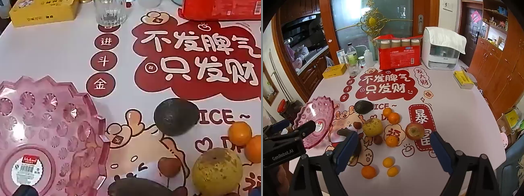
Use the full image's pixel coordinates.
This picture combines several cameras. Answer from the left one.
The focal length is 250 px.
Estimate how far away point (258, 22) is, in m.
0.618
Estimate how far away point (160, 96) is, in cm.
44.5
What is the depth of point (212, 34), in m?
0.565
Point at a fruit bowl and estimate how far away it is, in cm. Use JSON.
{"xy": [20, 163], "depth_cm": 35.6}
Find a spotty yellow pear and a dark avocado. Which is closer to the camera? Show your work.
Spotty yellow pear: pixel (217, 172), depth ≈ 30.0 cm
Dark avocado: pixel (176, 116), depth ≈ 36.4 cm
Compare the depths: 30.0 < 36.4
Answer: spotty yellow pear
